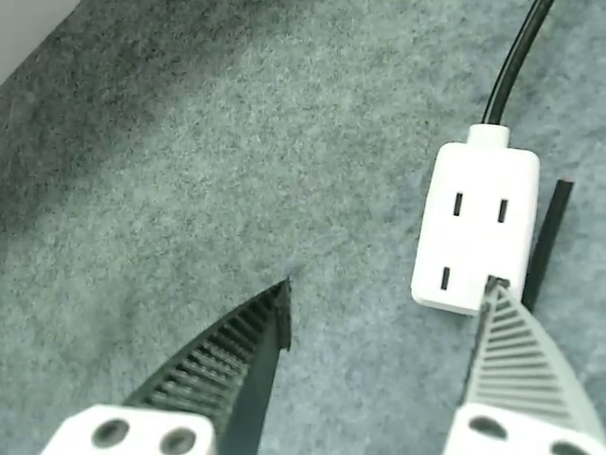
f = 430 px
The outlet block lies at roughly 12.3 cm from the camera.
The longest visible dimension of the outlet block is 5.9 cm.
